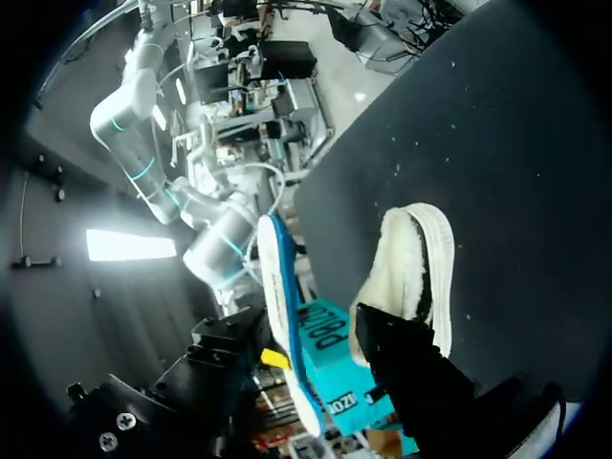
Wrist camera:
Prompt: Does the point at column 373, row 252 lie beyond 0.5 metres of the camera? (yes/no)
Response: No.

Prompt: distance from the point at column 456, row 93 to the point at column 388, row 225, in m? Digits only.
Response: 0.161

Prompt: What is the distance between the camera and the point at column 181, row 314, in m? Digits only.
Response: 3.593

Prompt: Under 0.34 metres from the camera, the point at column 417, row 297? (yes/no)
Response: Yes.

